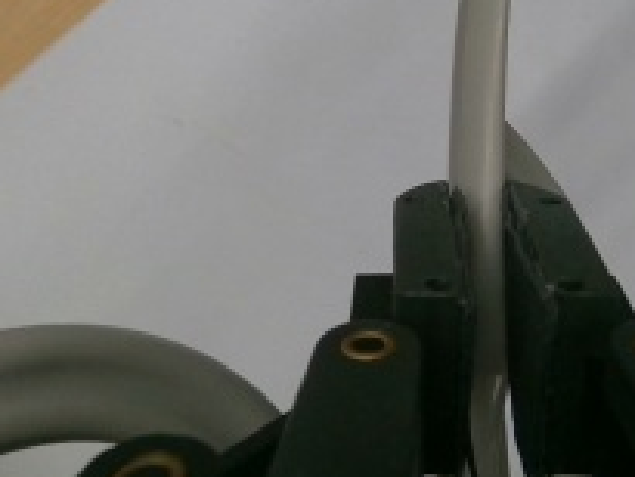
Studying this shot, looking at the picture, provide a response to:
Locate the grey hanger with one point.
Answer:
(475, 63)

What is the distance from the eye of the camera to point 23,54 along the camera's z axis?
1.354ft

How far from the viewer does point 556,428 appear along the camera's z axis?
7.2cm

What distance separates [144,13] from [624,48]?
0.825 ft

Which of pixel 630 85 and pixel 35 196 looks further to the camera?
pixel 35 196

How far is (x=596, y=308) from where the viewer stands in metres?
0.068

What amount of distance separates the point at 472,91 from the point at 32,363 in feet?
0.233

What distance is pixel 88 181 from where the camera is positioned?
34.8 centimetres

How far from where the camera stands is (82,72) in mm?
372

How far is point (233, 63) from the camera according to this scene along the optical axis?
34.7cm

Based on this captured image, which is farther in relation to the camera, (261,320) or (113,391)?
(261,320)

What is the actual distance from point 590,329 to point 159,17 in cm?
34.7

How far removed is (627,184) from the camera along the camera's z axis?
268 millimetres

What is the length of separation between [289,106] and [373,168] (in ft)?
0.183

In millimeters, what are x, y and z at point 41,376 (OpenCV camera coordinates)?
(-35, 17, 92)

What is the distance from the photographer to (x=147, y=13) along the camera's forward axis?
1.224ft

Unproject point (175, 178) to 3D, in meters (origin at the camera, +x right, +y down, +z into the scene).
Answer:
(-0.067, -0.030, 0.334)

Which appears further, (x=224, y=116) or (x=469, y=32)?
(x=224, y=116)
